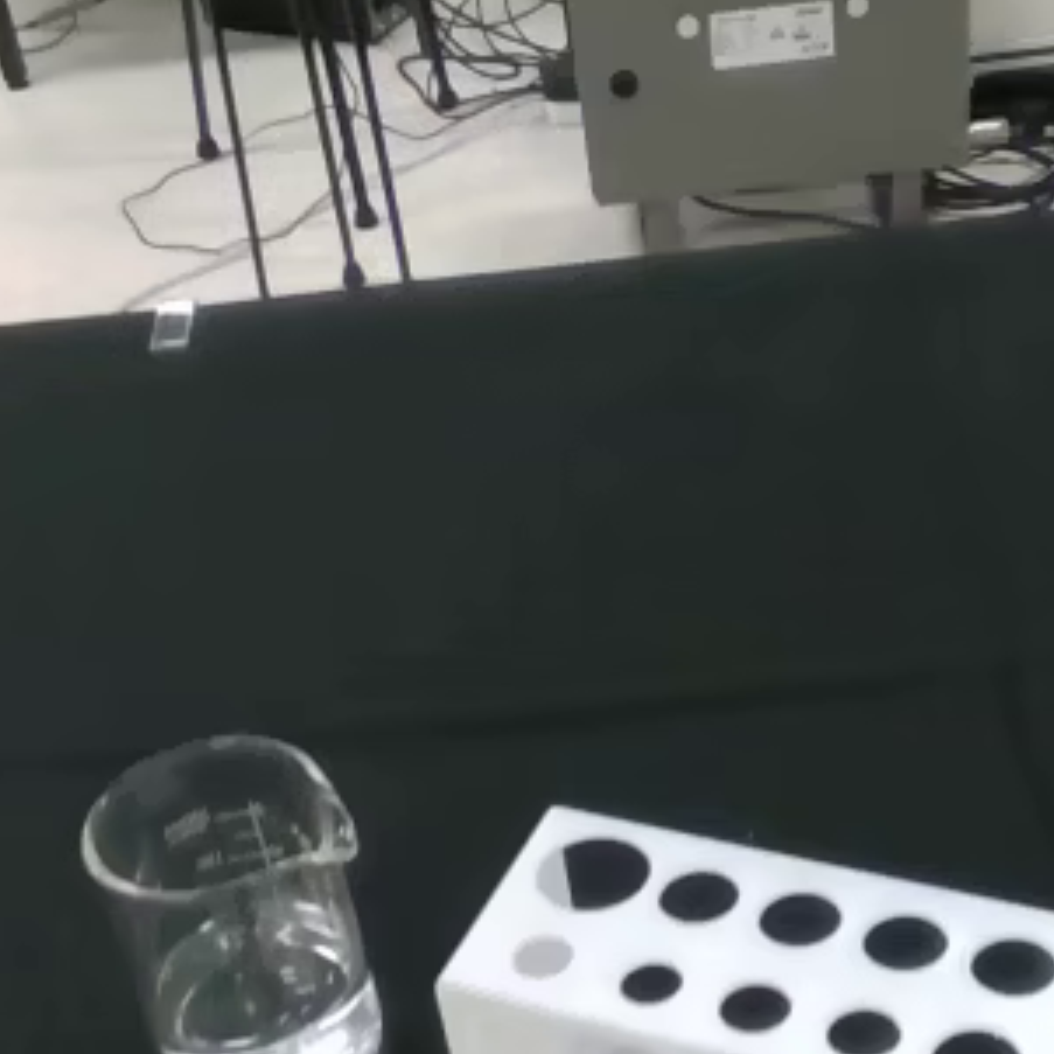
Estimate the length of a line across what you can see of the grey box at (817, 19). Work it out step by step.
Physical span ≈ 43.6 cm
Edges: (572, 51), (968, 0)
Span in the image = √((968 - 572)² + (51 - 0)²) = 399 px
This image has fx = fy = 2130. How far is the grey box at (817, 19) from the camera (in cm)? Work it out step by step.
Depth = focal length · physical span / span in the image = 2130 · 43.6 / 399 = 232.8 cm
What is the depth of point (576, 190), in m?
2.702
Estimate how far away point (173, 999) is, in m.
0.602
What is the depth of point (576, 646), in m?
0.797
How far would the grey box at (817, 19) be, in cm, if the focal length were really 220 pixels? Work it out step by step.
Depth = focal length · physical span / span in the image = 220 · 43.6 / 399 = 24.0 cm
